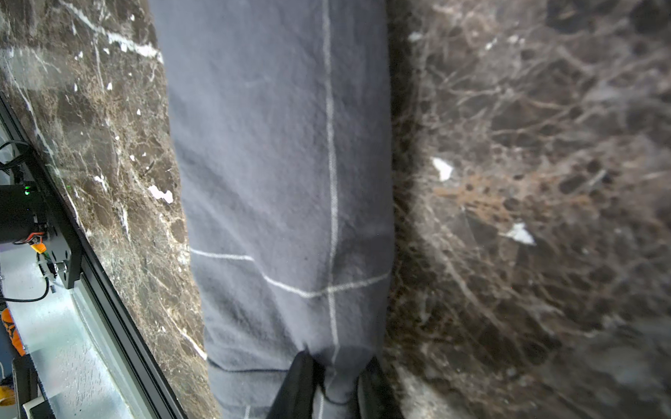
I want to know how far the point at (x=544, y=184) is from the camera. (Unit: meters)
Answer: 0.071 meters
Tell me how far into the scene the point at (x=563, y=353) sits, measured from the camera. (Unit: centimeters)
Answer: 7.3 centimeters
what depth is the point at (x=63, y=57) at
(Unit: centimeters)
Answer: 23.3 centimeters
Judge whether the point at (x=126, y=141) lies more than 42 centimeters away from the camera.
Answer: no
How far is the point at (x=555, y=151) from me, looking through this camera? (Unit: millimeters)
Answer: 69 millimeters
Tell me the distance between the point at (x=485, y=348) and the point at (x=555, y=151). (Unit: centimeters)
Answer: 6.1 centimeters
